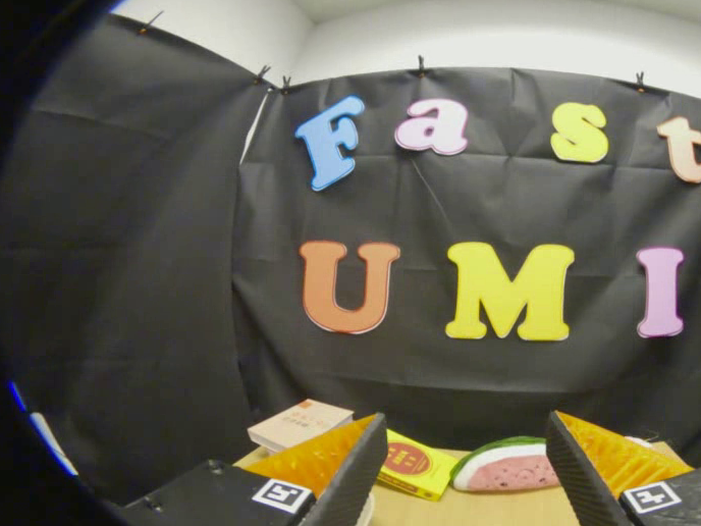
<question>Can you tell if point (394, 342) is closer to the camera than point (623, 293)? Answer in JSON.</question>
<answer>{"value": false}</answer>
<question>Give me the depth of point (694, 270). Use millimetres. Answer in JSON.</question>
<answer>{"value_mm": 501}</answer>
<question>Let me know the depth of point (342, 385). Use millimetres. Answer in JSON.</question>
<answer>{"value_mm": 941}</answer>
<question>Tell me the distance from the viewpoint to point (497, 268). Use millimetres. Answer in JSON.</question>
<answer>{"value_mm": 786}</answer>
<question>Estimate depth: point (551, 281). Use millimetres. Answer in JSON.</question>
<answer>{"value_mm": 715}</answer>
<question>Distance of point (587, 315) from the lens? Use millimetres. Answer in JSON.</question>
<answer>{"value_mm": 660}</answer>
<question>Tell me the distance between point (342, 385) and point (551, 281). Use millimetres. Answer in JSON.</question>
<answer>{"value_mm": 696}</answer>
